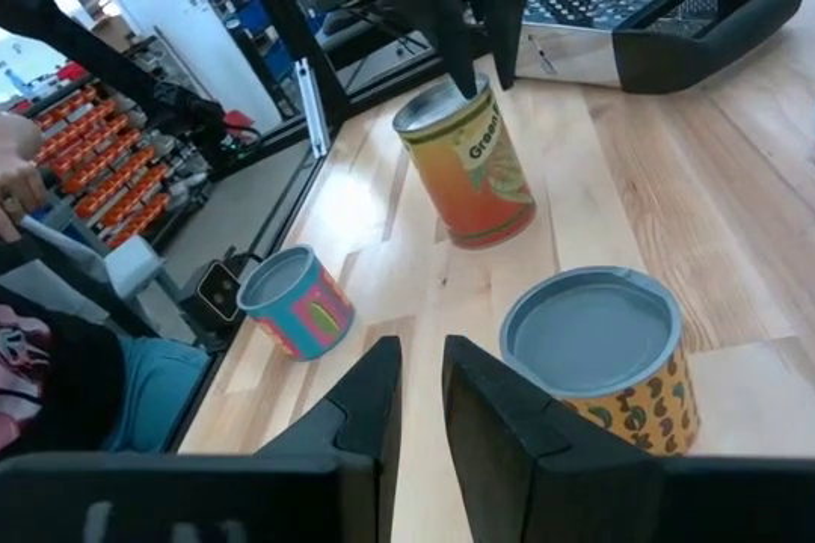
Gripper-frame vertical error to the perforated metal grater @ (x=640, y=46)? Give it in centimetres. up: 9.0 centimetres
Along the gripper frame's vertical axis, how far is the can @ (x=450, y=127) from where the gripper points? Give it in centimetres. up: 3.5 centimetres
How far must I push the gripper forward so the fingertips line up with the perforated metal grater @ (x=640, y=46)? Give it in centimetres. about 32.0 centimetres
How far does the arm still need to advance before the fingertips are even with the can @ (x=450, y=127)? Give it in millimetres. about 217 millimetres
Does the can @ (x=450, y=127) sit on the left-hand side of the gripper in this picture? nope
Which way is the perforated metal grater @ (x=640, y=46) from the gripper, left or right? right
